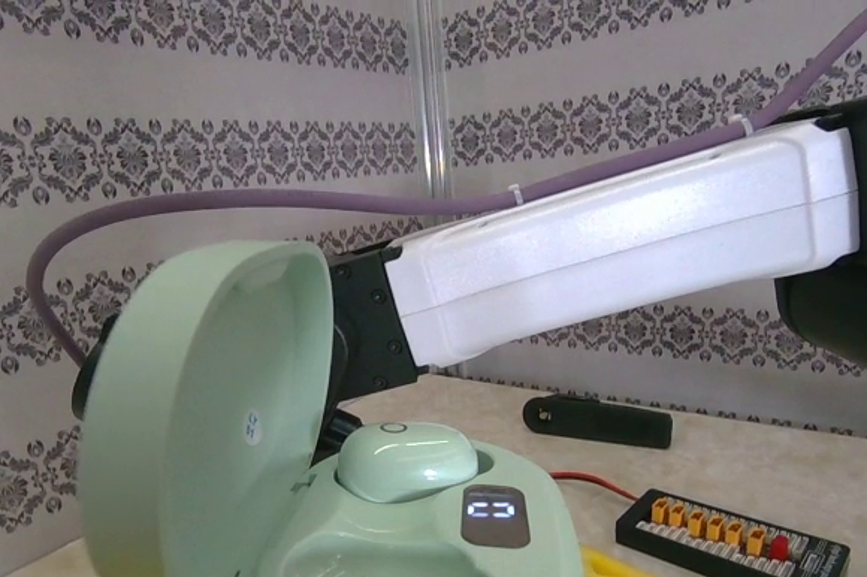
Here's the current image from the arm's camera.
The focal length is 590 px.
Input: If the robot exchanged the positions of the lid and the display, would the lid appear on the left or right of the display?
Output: right
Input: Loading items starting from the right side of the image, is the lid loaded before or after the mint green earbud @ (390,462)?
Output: after
